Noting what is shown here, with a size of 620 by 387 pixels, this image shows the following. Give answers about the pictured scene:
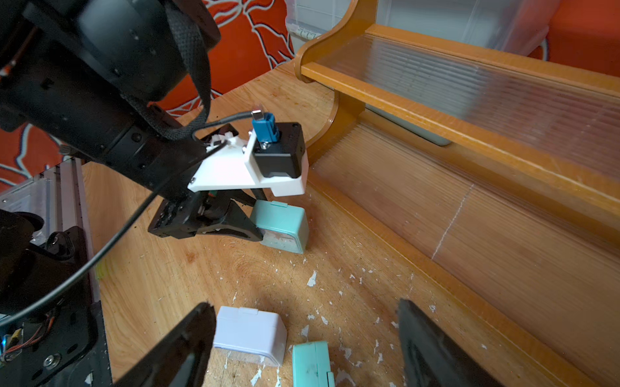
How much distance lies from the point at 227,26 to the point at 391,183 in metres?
0.531

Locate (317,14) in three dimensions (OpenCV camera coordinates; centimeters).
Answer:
(1.4, -31.5, 40.7)

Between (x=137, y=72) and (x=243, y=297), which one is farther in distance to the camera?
(x=243, y=297)

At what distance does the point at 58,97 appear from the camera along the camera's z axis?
132mm

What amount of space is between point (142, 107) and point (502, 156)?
26.6 centimetres

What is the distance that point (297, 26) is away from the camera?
0.454 m

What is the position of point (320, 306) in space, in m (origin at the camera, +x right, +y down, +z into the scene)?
(0.011, 0.124, 0.262)

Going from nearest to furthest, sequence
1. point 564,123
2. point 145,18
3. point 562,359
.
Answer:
point 145,18
point 564,123
point 562,359

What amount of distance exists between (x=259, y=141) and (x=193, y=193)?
0.083 meters

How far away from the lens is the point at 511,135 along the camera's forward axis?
0.600ft

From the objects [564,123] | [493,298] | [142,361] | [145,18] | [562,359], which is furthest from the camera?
[493,298]

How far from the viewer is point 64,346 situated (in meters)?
0.252

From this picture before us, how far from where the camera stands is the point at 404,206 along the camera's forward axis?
0.326 metres

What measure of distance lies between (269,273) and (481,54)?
13.55 inches

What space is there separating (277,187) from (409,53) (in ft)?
0.764

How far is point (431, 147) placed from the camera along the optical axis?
1.228 feet

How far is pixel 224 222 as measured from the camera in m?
0.212

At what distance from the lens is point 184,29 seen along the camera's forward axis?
131 mm

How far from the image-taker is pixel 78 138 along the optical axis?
0.150 metres

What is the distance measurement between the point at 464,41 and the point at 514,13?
0.046 m

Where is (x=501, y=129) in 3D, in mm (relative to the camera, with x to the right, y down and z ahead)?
(161, -50, 188)

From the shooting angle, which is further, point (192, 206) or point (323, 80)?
point (323, 80)

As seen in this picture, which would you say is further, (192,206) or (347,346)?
(347,346)
